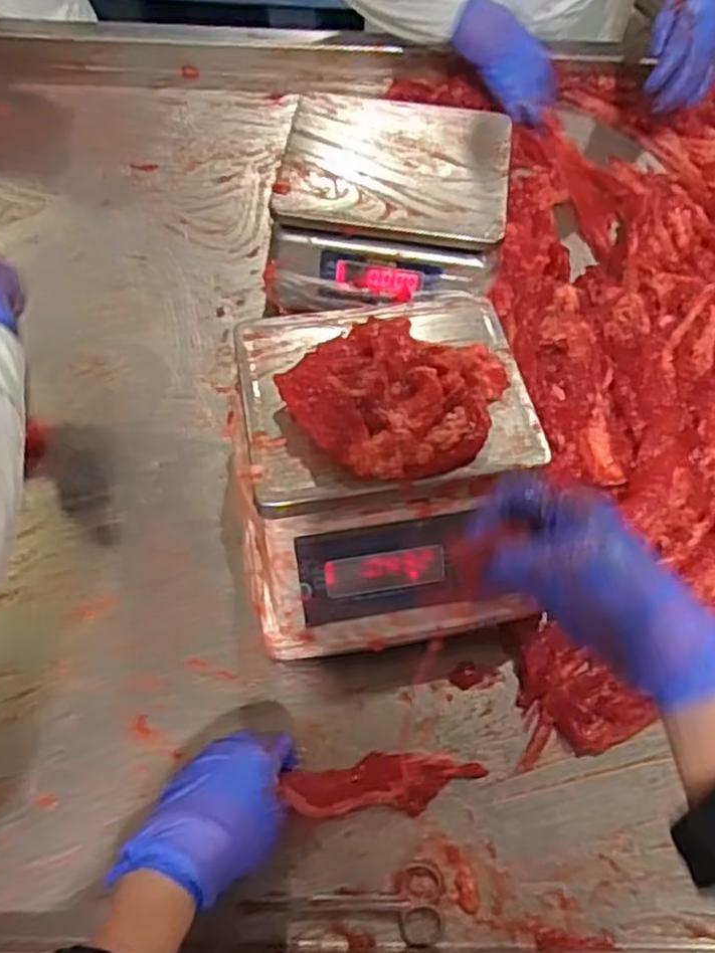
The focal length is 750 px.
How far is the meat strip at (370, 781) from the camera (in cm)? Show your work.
Edges: (281, 780), (485, 776)
Actual size ≈ 14.5 cm
Size in the image = √((485 − 281)² + (780 − 776)²) = 204 px
Depth = focal length × actual size ÷ size in the image = 750 × 14.5 ÷ 204 = 53.3 cm
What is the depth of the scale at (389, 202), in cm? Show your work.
Edges: (270, 199), (508, 199)
Actual size ≈ 24.6 cm
Size in the image = 508 − 270 = 238 px
Depth = focal length × actual size ÷ size in the image = 750 × 24.6 ÷ 238 = 77.5 cm
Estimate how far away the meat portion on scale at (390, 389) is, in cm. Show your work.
Edges: (273, 380), (509, 380)
Actual size ≈ 16.3 cm
Size in the image = 509 − 273 = 236 px
Depth = focal length × actual size ÷ size in the image = 750 × 16.3 ÷ 236 = 51.8 cm
